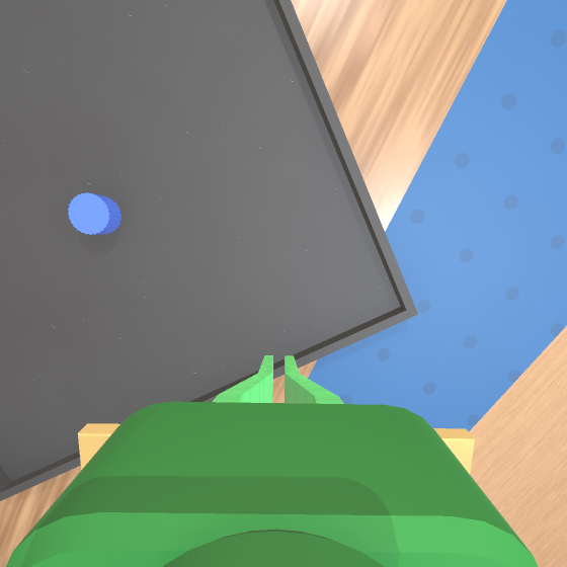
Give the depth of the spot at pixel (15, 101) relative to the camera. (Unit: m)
Approx. 0.155 m
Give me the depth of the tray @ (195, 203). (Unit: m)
Approx. 0.165 m
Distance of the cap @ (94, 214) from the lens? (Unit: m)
Approx. 0.153 m
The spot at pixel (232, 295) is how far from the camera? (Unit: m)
Approx. 0.174 m
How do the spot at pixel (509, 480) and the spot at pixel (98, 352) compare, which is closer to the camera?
The spot at pixel (98, 352)
